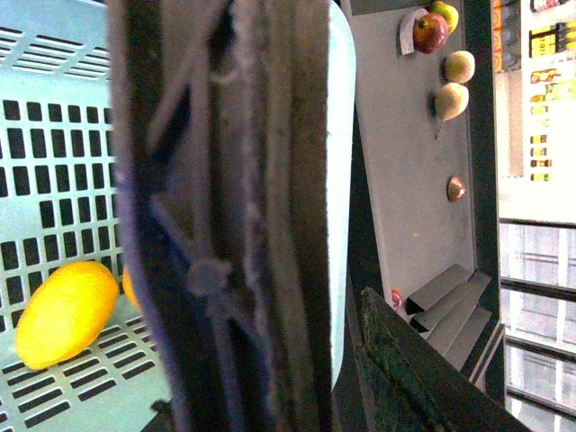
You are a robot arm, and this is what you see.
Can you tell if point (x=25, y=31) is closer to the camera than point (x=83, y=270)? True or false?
True
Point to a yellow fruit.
(x=67, y=315)
